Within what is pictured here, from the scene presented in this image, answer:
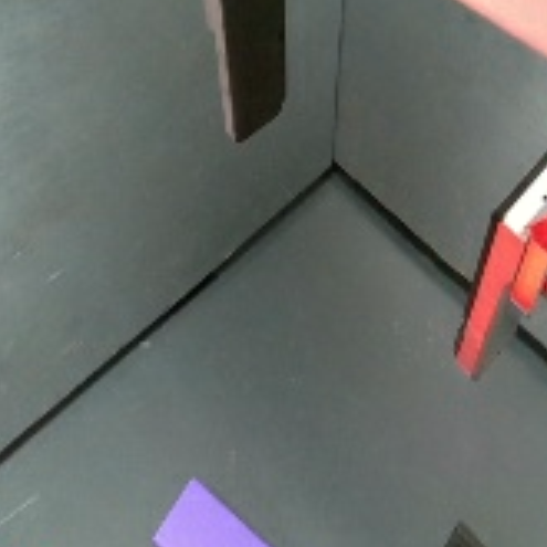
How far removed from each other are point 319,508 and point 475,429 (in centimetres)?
10.1

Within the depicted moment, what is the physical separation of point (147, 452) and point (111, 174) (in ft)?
0.430

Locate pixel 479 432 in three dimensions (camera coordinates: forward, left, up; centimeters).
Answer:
(29.8, -12.3, -7.2)

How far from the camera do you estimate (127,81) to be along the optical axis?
342 mm

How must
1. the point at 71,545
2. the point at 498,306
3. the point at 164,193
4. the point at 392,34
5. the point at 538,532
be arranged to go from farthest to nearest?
the point at 392,34 > the point at 164,193 > the point at 71,545 > the point at 538,532 > the point at 498,306

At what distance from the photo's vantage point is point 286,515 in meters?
0.284

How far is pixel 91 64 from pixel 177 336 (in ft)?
0.447

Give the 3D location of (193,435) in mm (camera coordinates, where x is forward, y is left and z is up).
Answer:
(313, 47, -73)

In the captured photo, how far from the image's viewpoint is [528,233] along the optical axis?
3.94 inches

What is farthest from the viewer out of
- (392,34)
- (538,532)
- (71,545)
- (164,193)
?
(392,34)

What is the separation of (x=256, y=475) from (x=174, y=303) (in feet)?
0.356

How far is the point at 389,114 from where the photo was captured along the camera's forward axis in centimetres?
38.6

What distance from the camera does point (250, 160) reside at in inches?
14.94

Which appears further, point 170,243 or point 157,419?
point 170,243

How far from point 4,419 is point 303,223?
217 mm

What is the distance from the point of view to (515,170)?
0.330 m

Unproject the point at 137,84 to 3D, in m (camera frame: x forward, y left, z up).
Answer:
(0.344, 0.085, 0.089)

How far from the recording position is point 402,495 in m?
0.283

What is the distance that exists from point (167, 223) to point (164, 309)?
0.043 meters

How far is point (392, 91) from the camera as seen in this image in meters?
0.386

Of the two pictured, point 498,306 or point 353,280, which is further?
point 353,280

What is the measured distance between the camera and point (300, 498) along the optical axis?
28.8 centimetres
